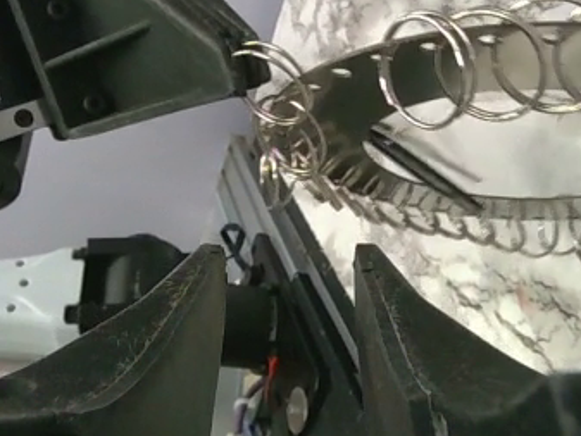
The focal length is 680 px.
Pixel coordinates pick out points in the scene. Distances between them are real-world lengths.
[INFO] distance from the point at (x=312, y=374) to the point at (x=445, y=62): 32.6cm
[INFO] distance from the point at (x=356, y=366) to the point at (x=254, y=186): 28.2cm
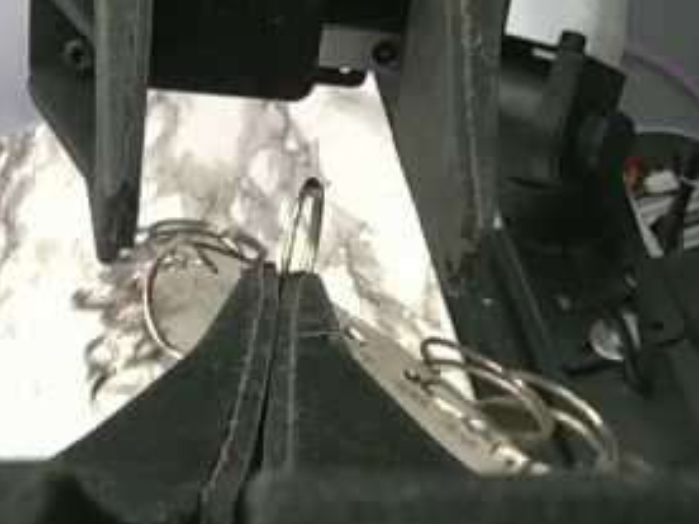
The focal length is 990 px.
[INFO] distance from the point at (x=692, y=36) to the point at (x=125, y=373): 43.4cm
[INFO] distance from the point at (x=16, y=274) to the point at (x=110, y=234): 57.7cm
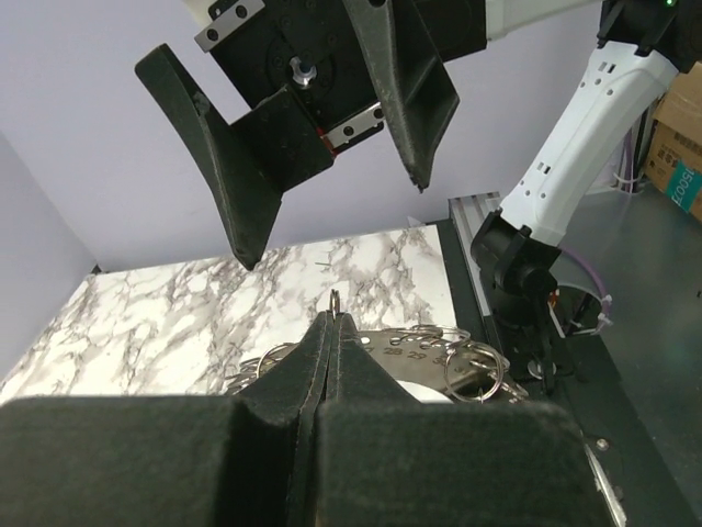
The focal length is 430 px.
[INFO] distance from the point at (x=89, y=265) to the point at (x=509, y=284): 84.1cm
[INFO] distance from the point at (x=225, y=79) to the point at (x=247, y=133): 50.6cm
